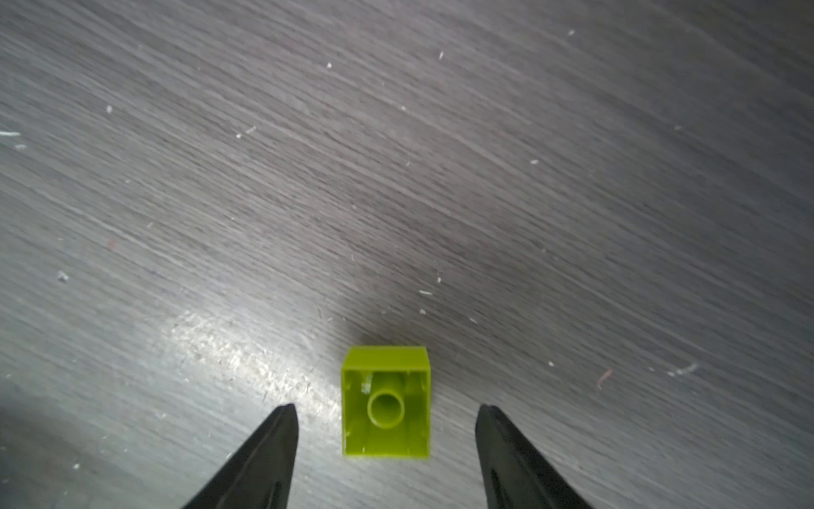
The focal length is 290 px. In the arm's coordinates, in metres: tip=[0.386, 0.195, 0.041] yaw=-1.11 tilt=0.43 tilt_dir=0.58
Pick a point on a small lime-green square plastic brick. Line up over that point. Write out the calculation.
Small lime-green square plastic brick: pixel (386, 373)
Going straight down, the gripper lands at: (396, 409)
Offset right in the picture ~ -0.004 m
Offset up in the picture ~ 0.010 m
Picture right, in the arm's axes = (cos(yaw), sin(yaw)) = (cos(-1.11), sin(-1.11)) = (0.445, -0.896)
Picture up, in the arm's axes = (-sin(yaw), cos(yaw)) = (0.896, 0.445)
Move = offset right * picture right + offset up * picture up = -0.004 * (0.445, -0.896) + 0.010 * (0.896, 0.445) = (0.007, 0.008) m
New position = tip + move = (0.386, 0.195) + (0.007, 0.008) = (0.393, 0.203) m
Length of the move = sqrt(0.007**2 + 0.008**2) = 0.011 m
Lined up before the move (within 0.02 m)? 0.011 < 0.02, so yes
